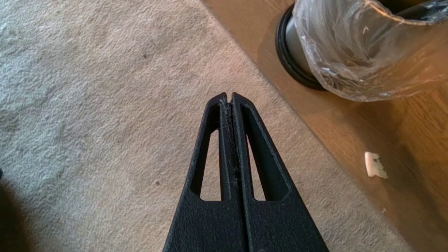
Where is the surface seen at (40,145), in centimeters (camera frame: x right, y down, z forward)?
(-39.7, 4.3, 65.4)

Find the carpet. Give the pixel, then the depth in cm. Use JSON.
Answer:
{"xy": [62, 62], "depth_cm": 68.6}

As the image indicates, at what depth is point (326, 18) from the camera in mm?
498

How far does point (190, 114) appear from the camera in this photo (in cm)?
69.8

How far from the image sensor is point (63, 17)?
0.704m

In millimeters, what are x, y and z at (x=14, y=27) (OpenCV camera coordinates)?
(-481, -226, 689)

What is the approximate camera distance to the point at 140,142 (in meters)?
0.677

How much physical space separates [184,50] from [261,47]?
17.7cm

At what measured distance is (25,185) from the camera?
639mm

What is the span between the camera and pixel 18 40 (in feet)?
2.247

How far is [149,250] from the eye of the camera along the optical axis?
64.6cm

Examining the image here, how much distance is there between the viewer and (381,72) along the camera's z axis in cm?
53.5

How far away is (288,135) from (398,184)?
264 millimetres

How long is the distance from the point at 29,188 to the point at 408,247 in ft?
2.679
